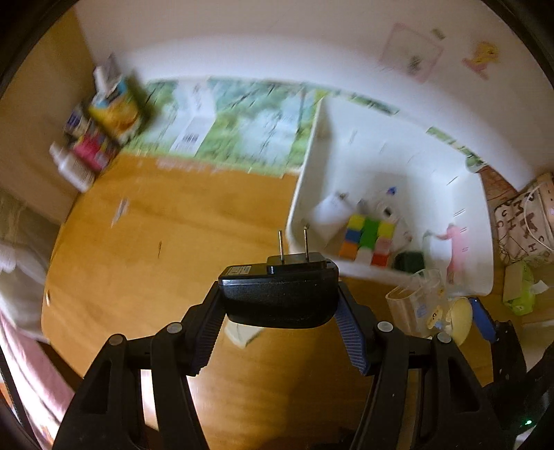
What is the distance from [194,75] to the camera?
0.871 ft

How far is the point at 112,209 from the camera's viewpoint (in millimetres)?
288

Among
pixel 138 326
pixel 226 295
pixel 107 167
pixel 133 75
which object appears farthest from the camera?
pixel 107 167

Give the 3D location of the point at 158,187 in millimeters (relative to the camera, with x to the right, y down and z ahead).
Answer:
(-196, -72, 304)

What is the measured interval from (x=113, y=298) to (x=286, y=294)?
298 mm

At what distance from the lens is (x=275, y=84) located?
0.266 m

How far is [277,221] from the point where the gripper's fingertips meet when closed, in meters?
0.166

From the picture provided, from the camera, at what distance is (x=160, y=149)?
1.088ft

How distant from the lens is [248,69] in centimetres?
24.8

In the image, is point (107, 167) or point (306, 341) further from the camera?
point (107, 167)

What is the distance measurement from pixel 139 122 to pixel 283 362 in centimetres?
49.8

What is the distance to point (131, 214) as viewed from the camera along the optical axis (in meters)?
0.286

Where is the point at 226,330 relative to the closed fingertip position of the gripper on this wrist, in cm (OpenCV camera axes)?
(-5.7, 7.6, 8.5)

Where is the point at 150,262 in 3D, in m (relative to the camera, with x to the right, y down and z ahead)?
(-0.181, 0.044, 0.262)

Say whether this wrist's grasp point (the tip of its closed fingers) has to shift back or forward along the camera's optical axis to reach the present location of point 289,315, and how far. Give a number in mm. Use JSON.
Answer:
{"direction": "back", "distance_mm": 32}

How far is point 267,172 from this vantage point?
1.036ft

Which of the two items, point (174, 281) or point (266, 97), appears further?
point (266, 97)

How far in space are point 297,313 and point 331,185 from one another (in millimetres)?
249

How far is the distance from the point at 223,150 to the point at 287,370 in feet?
1.118

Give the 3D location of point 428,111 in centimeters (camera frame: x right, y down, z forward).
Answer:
(22.9, -18.2, 22.5)

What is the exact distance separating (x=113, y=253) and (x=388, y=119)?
48.0cm

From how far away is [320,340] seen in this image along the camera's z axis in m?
0.237

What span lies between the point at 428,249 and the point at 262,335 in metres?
0.282

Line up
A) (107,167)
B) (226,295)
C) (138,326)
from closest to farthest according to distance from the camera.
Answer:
1. (226,295)
2. (138,326)
3. (107,167)

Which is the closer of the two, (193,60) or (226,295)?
(226,295)

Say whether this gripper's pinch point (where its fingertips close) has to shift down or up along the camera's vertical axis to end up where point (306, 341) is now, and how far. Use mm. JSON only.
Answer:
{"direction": "down", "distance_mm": 101}

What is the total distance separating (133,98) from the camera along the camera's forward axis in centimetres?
29.0
